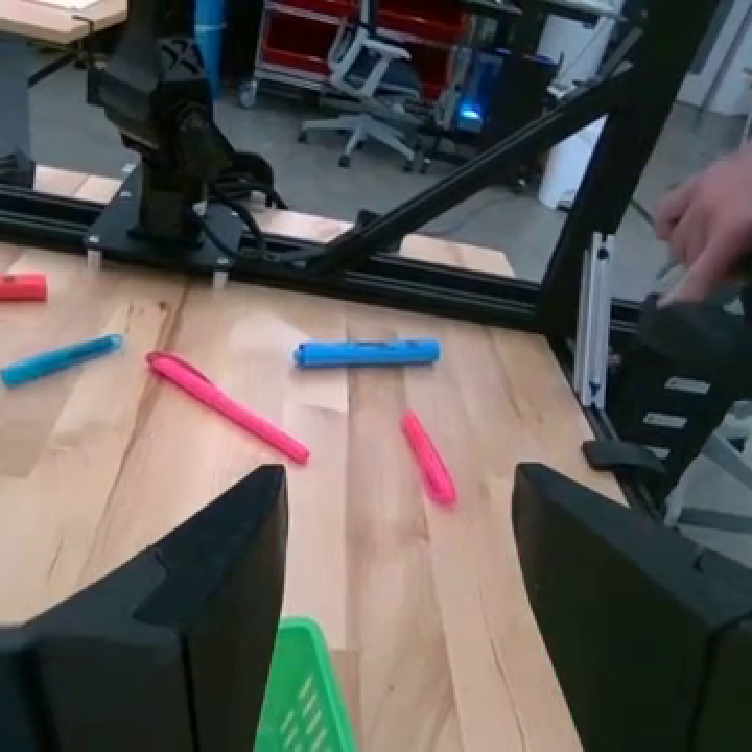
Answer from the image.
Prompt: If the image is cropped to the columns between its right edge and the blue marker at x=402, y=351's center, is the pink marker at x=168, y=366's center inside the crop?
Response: no

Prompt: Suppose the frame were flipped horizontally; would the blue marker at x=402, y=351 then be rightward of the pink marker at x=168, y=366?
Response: no

